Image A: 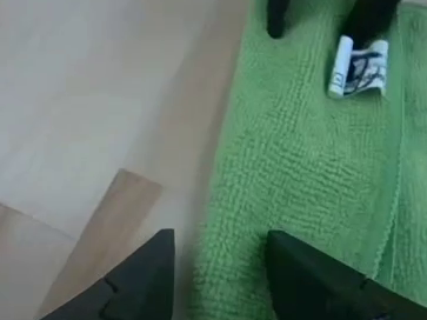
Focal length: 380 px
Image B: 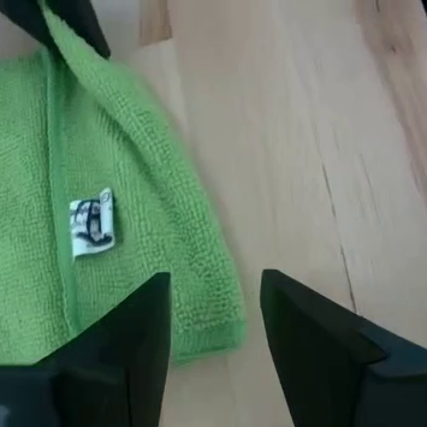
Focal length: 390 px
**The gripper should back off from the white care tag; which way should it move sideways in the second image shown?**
Right.

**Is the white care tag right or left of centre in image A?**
Right.

